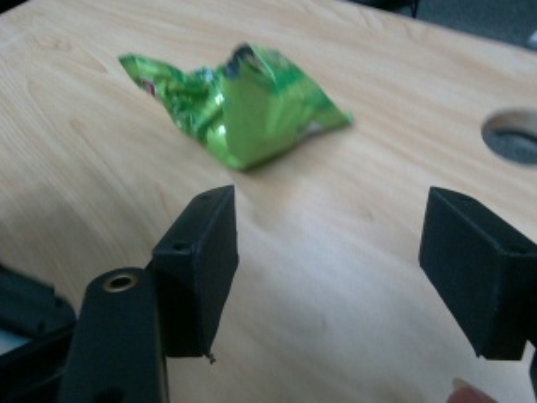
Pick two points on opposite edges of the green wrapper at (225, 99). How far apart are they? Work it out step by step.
Real span ~ 7.4 cm
Edges: (191, 135), (273, 49)
Apparent span = sqrt((273 - 191)**2 + (135 - 49)**2) = 119 px
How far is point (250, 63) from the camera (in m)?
0.197
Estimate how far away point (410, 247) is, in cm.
19.0
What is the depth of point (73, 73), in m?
0.336
